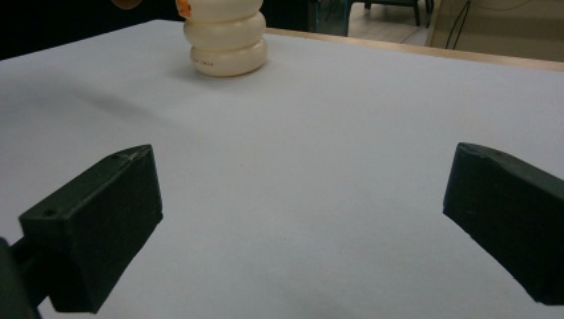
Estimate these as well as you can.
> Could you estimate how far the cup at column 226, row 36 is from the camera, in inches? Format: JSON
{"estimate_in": 13.1}
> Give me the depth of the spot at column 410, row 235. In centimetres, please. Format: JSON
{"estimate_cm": 16.5}
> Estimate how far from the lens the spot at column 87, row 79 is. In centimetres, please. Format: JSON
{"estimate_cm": 39.5}
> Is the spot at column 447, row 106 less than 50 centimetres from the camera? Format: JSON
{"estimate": true}
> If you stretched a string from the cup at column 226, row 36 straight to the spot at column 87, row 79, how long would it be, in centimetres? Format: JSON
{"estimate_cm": 21.6}
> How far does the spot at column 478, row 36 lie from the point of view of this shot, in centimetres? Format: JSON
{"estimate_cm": 124.0}
